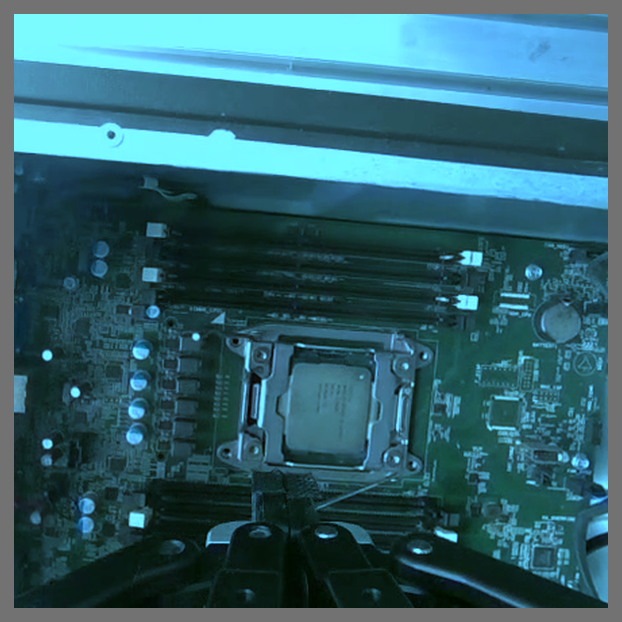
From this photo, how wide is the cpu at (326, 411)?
About 43 millimeters
